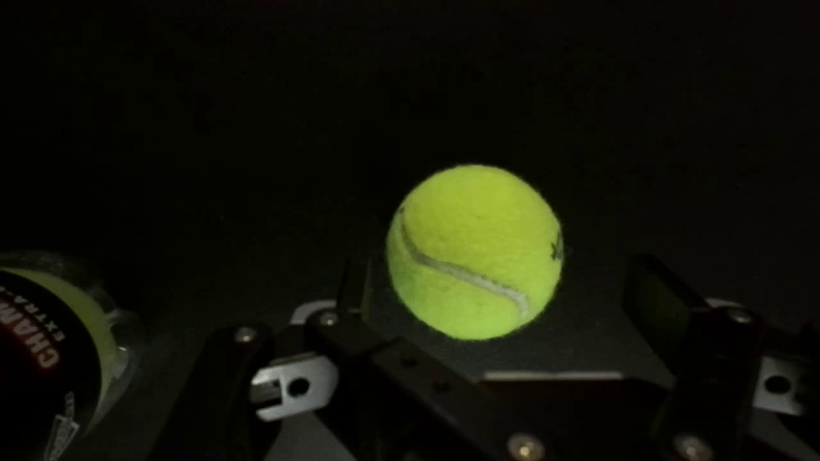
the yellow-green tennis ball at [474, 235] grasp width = 2.5 in
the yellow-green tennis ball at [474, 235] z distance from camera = 6.1 in
